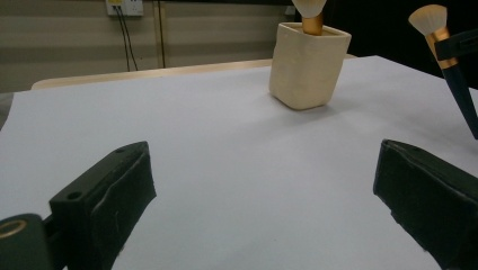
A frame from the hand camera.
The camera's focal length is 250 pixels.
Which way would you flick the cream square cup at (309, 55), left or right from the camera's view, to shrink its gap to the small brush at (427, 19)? right
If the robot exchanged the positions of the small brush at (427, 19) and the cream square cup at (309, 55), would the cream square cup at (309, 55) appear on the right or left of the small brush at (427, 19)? right
